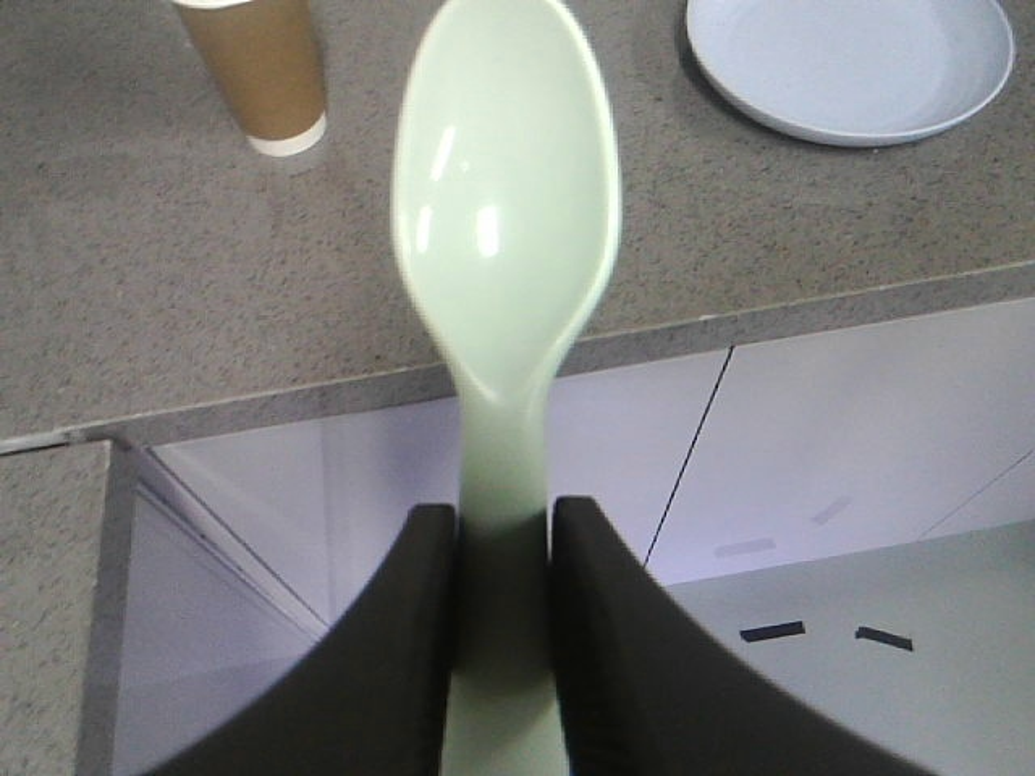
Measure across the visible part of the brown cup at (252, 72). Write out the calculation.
True span ≈ 6.7 cm
Edge pixels: (215, 81), (320, 58)
Span in the image = √((320 - 215)² + (81 - 58)²) = 107 px
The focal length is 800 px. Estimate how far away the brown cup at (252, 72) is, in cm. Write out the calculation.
Depth = focal length × true span / span in the image = 800 × 6.7 / 107 = 50.1 cm
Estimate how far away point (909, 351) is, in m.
0.586
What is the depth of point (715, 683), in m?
0.072
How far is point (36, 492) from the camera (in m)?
0.437
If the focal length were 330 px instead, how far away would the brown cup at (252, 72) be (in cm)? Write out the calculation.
Depth = focal length × true span / span in the image = 330 × 6.7 / 107 = 20.7 cm
